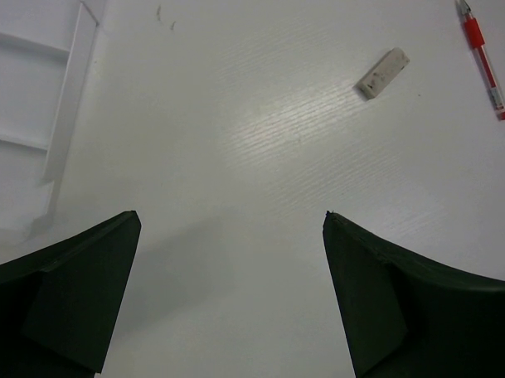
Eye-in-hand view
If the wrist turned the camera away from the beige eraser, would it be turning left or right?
Left.

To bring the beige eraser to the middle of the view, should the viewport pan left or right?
Right.

